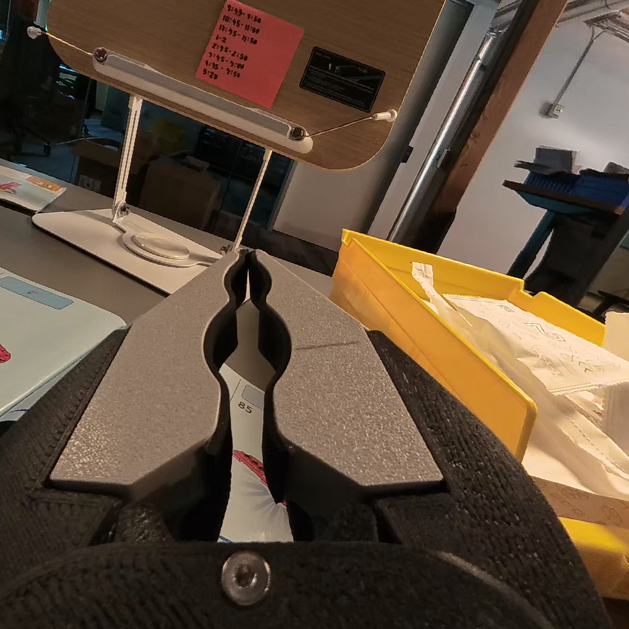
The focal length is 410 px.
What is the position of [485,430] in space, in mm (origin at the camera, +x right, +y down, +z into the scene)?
(29, 20, 80)

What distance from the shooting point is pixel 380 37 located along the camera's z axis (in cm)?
37.5

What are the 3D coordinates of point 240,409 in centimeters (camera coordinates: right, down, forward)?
(-4.9, 5.8, 25.8)

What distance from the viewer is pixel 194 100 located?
345 mm

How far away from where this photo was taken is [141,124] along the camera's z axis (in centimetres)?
431.7

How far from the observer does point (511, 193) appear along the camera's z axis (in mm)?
4808

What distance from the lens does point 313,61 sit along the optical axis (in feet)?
1.215

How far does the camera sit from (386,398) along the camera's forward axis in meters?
0.083

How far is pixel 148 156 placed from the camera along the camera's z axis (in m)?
2.767

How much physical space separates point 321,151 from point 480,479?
356mm

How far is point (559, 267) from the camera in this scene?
2.624 meters

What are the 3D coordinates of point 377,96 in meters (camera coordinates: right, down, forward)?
(0.053, -0.202, 0.381)

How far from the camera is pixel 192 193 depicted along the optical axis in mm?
2649
